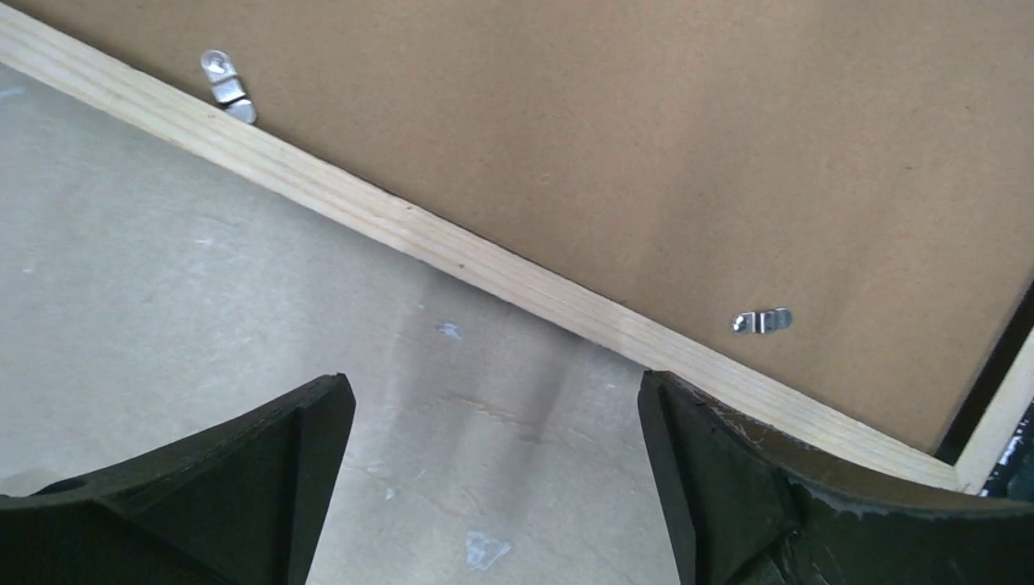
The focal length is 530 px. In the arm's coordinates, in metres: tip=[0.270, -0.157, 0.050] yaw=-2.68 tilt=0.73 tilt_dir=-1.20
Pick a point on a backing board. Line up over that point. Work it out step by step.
Backing board: at (635, 146)
Where the gripper would land: (493, 357)
Gap right in the image ≈ 0.046 m
Gap up in the image ≈ 0.073 m
Image right, in the arm's axes = (cos(yaw), sin(yaw)) = (cos(-2.68), sin(-2.68)) = (-0.895, -0.445)
Image up, in the arm's axes = (-sin(yaw), cos(yaw)) = (0.445, -0.895)
Move = gap right × image right + gap up × image up = 0.046 × (-0.895, -0.445) + 0.073 × (0.445, -0.895) = (-0.009, -0.086) m
Target = tip + move = (0.270, -0.157) + (-0.009, -0.086) = (0.261, -0.243) m
Length of the move = √((-0.009)² + (-0.086)²) = 0.086 m
Lined up to begin with (within 0.02 m)? 0.086 ≥ 0.02, so no
